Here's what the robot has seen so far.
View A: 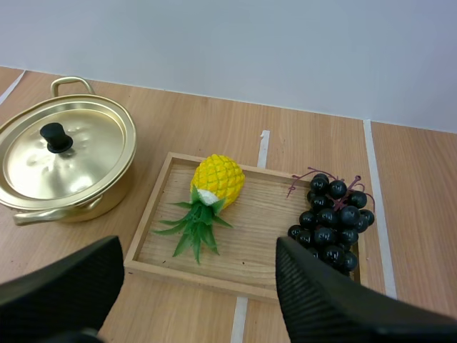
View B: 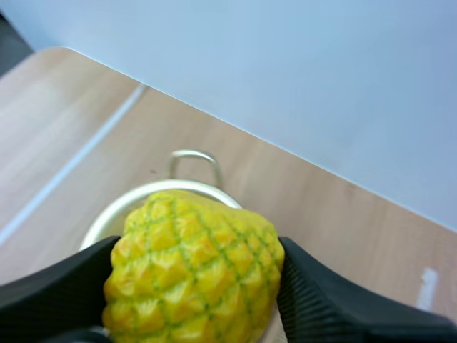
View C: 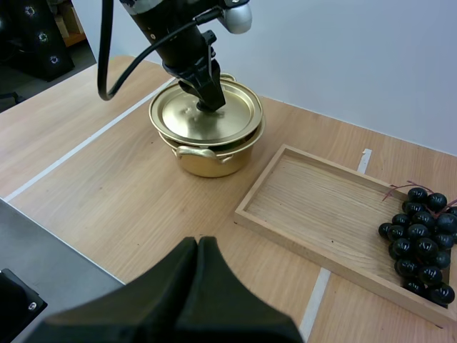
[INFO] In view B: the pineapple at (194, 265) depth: 0.079 m.
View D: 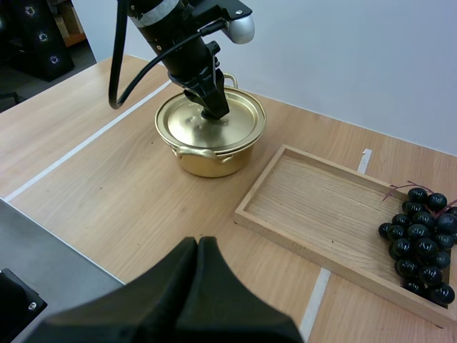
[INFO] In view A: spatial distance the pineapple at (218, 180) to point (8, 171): 0.233 m.
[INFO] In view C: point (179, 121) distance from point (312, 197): 0.225 m.
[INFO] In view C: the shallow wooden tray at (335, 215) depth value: 0.383 m.
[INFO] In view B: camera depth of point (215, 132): 0.392 m.
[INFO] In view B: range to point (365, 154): 0.299 m.
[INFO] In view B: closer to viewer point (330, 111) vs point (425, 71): Point (425, 71).
